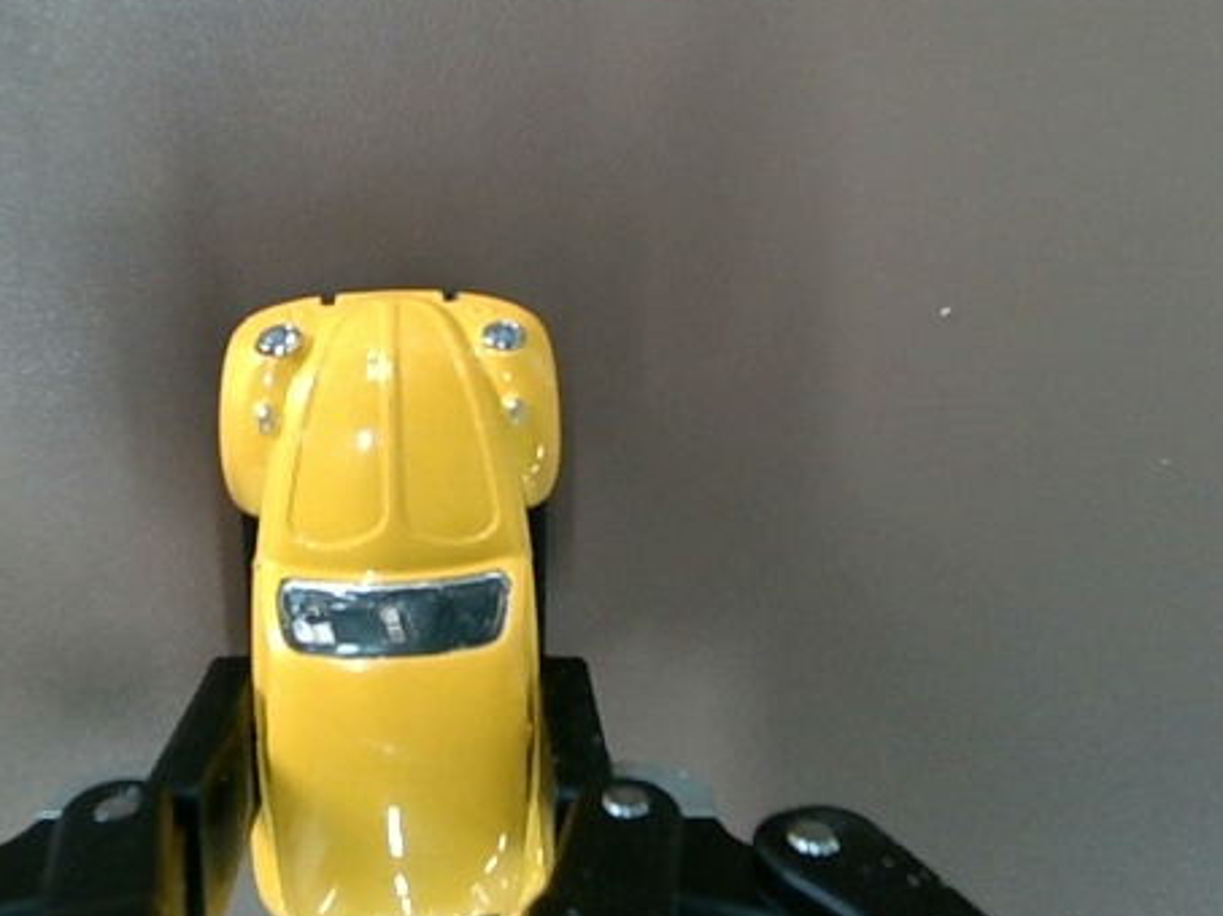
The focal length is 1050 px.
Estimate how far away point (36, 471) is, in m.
0.152
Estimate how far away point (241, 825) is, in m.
0.144
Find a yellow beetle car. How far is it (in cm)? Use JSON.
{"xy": [390, 420], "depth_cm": 13.4}
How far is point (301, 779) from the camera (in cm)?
13.0
